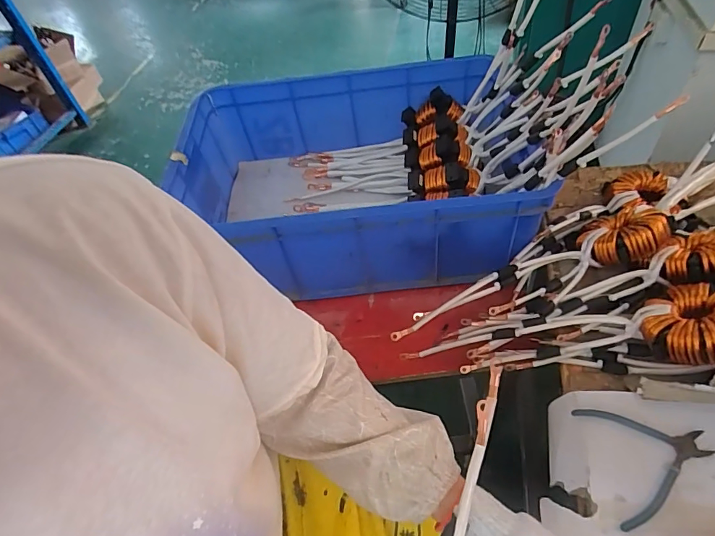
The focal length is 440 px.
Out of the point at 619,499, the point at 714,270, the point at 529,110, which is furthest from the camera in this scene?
the point at 529,110

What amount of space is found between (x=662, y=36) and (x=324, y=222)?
1249 millimetres

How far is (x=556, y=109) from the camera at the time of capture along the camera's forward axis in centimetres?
64.9

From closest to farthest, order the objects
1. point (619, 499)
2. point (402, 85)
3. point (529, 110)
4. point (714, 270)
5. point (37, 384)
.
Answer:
point (37, 384) < point (619, 499) < point (714, 270) < point (529, 110) < point (402, 85)

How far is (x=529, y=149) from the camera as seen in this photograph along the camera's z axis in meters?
0.684

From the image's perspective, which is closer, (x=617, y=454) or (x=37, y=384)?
(x=37, y=384)

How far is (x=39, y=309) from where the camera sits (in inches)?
7.30

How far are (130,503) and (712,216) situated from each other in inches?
35.28

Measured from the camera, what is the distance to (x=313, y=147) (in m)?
1.008

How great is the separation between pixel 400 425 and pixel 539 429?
658mm

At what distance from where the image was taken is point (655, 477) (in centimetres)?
46.6

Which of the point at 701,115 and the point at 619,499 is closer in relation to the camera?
the point at 619,499

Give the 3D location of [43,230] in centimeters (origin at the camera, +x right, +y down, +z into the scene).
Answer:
(-12.7, -1.5, 18.8)

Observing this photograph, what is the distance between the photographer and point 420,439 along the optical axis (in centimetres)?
38.7

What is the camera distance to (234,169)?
1042 millimetres

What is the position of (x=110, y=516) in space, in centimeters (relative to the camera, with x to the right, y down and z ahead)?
(-10.6, 10.7, 19.7)

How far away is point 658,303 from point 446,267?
30.9 cm

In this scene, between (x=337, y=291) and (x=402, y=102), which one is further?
(x=402, y=102)

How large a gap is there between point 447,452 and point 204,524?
0.223 meters

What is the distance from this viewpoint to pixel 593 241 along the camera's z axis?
0.634m

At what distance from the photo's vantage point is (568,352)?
0.593 m

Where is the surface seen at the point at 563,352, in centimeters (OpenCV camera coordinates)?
(28.8, 11.7, 59.3)

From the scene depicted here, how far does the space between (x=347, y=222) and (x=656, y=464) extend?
19.02 inches
